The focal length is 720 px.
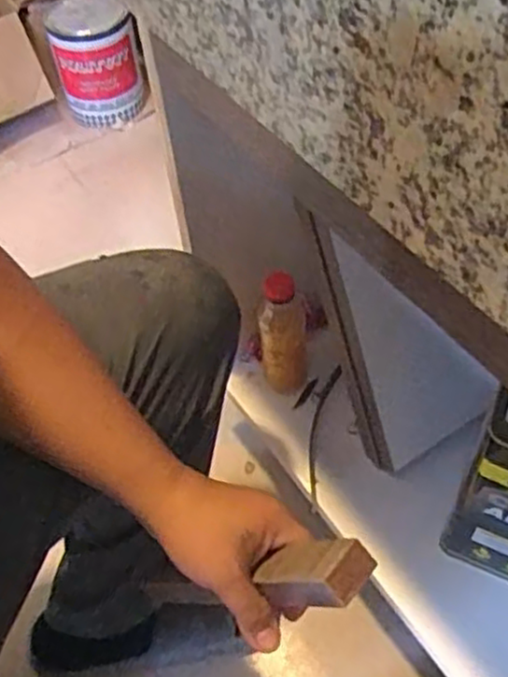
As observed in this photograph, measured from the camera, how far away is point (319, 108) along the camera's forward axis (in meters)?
0.319

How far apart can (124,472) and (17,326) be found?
0.115 m

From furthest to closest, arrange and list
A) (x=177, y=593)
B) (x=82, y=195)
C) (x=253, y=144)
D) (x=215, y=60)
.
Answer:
(x=82, y=195) > (x=253, y=144) > (x=177, y=593) > (x=215, y=60)

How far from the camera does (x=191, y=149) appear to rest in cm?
76.4

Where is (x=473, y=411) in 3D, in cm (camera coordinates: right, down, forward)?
(22.4, 7.4, 73.7)

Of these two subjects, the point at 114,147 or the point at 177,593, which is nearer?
the point at 177,593

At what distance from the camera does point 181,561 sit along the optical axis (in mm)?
459

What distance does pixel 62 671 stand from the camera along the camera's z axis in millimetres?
791

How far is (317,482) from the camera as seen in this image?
760 millimetres

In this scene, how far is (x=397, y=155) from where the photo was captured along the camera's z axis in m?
0.287

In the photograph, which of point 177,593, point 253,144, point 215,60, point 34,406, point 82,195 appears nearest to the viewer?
point 215,60

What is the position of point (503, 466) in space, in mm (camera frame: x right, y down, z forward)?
(188, 96, 544)

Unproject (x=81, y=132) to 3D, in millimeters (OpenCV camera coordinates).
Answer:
(-349, -418, 1453)

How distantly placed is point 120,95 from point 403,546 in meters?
1.045

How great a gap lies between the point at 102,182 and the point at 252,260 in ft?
2.367

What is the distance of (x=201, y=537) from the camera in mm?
455

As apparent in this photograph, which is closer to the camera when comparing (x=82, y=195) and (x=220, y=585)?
(x=220, y=585)

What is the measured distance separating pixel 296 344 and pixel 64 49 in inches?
35.35

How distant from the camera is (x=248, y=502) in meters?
0.480

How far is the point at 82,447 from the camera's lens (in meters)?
0.454

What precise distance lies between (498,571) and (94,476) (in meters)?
0.424

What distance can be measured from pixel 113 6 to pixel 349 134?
123.8 cm

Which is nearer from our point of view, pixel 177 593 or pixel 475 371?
pixel 177 593
